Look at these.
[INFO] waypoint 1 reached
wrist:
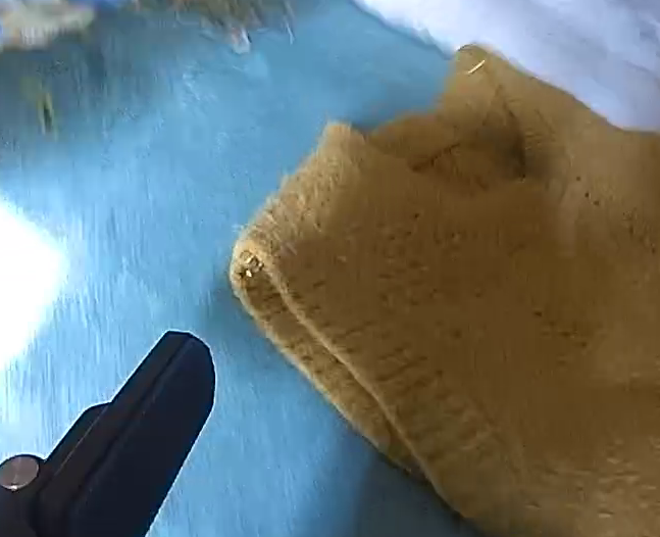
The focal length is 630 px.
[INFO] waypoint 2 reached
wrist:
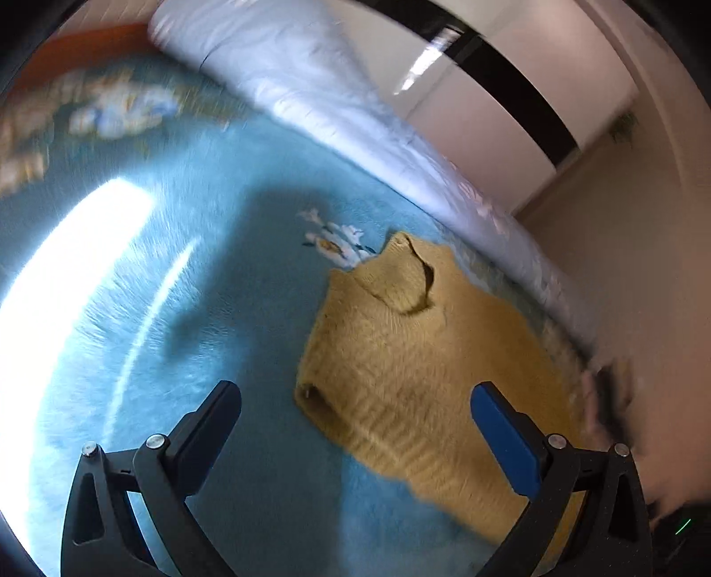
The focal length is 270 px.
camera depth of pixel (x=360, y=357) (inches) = 7.9
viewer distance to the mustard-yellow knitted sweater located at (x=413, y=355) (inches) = 8.9
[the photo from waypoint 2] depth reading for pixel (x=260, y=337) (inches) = 7.1
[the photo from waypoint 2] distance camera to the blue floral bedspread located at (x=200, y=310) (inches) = 6.4
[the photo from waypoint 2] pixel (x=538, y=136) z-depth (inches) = 48.9
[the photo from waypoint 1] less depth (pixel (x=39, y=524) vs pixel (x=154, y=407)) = pixel (x=39, y=524)
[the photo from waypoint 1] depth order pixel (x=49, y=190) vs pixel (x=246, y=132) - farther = pixel (x=246, y=132)
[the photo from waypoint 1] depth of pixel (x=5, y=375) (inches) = 6.7
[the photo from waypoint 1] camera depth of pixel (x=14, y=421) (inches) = 6.5
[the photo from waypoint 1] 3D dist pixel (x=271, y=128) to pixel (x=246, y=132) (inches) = 0.5
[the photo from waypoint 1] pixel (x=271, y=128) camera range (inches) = 10.7
